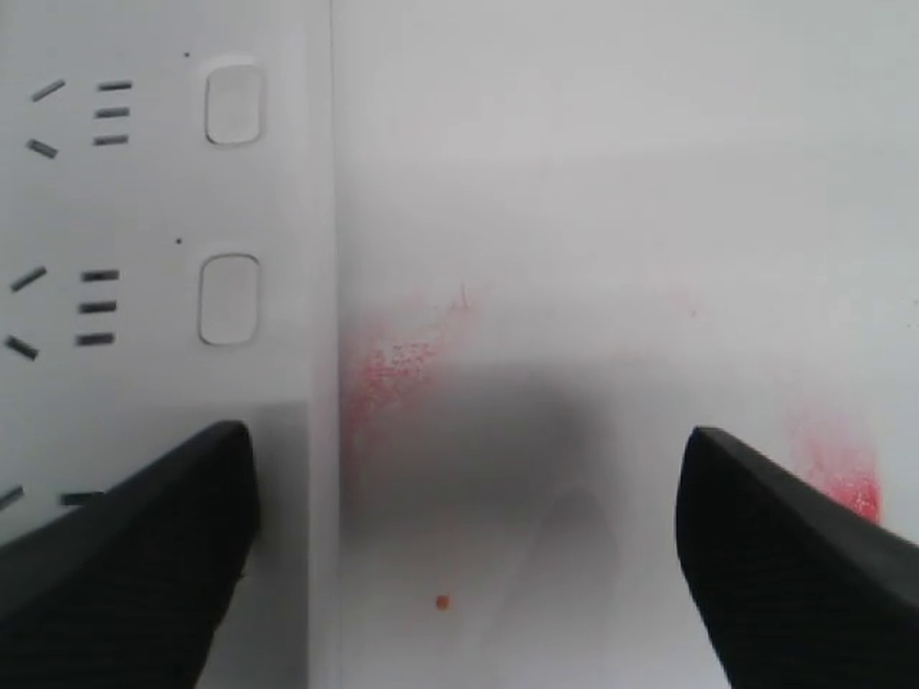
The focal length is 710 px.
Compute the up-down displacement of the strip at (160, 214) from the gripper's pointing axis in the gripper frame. up by 4.3 cm
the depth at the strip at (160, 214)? 14.0 cm
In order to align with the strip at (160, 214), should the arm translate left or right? left
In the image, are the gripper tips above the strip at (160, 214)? no
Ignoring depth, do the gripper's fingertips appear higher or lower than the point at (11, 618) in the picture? higher
